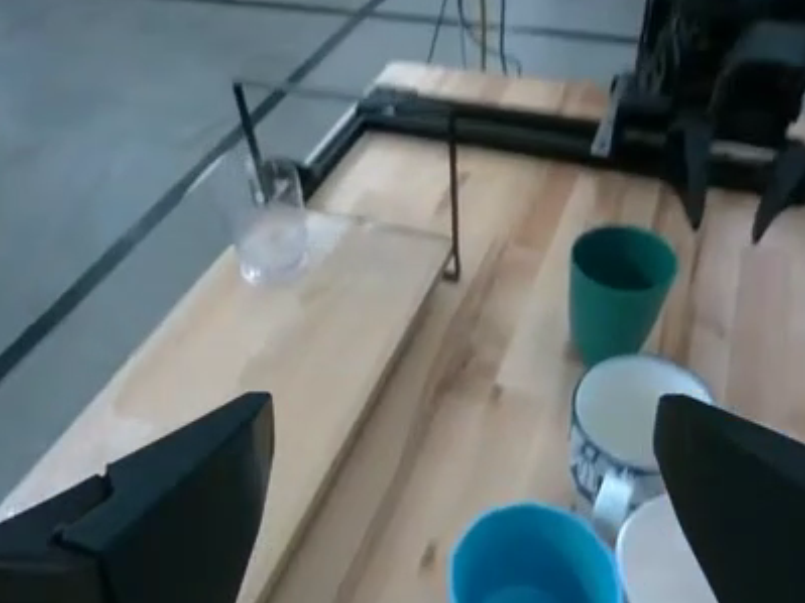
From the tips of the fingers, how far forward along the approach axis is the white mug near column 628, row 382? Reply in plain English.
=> The white mug near column 628, row 382: 276 millimeters.
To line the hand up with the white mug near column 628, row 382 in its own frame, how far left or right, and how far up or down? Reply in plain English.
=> To center the white mug near column 628, row 382 on the tool axis, the gripper moves 129 millimeters to the right and 131 millimeters down.
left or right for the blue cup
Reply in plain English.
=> Right, judging by the image.
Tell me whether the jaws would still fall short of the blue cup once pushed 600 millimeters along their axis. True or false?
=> False.
